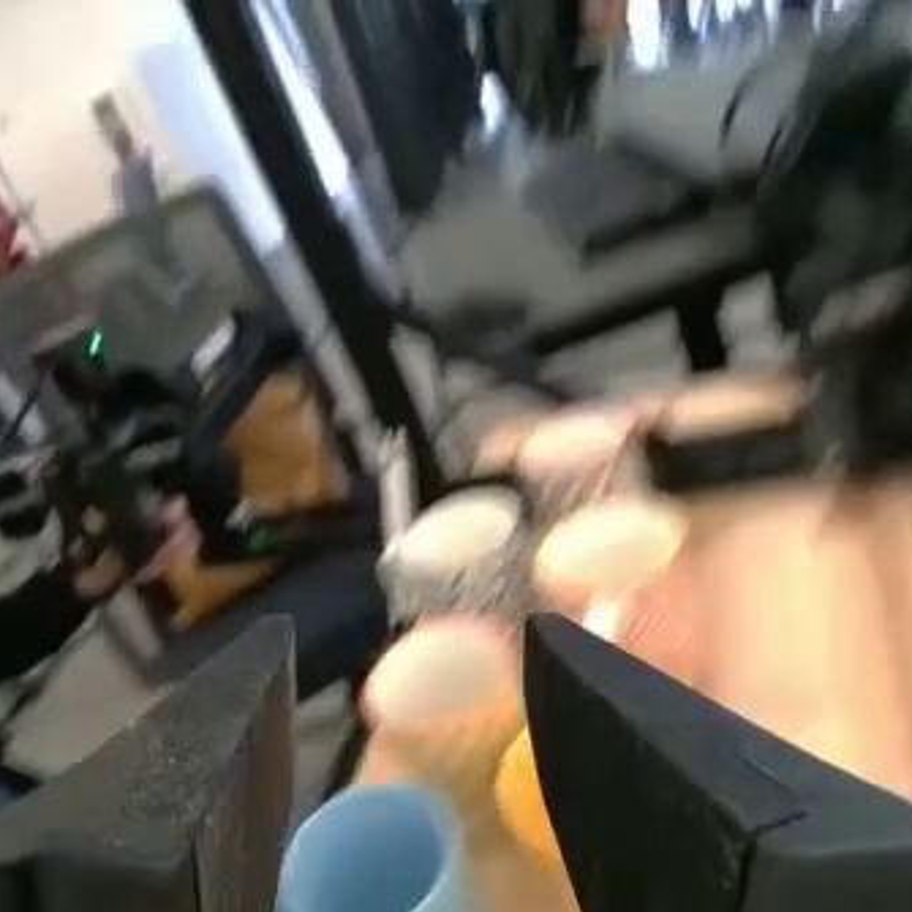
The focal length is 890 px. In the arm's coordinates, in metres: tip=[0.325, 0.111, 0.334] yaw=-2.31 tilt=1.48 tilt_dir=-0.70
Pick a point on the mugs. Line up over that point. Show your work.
Mugs: pixel (357, 872)
Going straight down, the gripper lands: below the image
Error right in the image ≈ -0.115 m
Error up in the image ≈ 0.221 m
Image right, in the arm's axes = (cos(yaw), sin(yaw)) = (cos(-2.31), sin(-2.31)) = (-0.674, -0.739)
Image up, in the arm's axes = (-sin(yaw), cos(yaw)) = (0.739, -0.674)
Move = error right × image right + error up × image up = -0.115 × (-0.674, -0.739) + 0.221 × (0.739, -0.674) = (0.241, -0.064) m
New position = tip + move = (0.325, 0.111) + (0.241, -0.064) = (0.566, 0.047) m
Distance to move = √(0.241² + (-0.064)²) = 0.249 m
Lined up before moving (within 0.02 m)? 0.249 ≥ 0.02, so no
